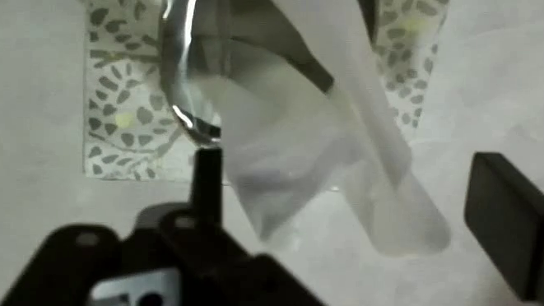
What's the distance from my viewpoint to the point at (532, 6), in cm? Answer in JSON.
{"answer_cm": 33.1}
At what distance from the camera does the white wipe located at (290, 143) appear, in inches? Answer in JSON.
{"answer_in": 6.3}
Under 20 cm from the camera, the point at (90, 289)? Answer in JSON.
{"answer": true}
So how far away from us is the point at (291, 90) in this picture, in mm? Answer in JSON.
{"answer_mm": 171}
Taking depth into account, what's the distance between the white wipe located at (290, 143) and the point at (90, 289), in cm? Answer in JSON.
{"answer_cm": 7.2}
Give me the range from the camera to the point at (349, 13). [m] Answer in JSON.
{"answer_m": 0.160}
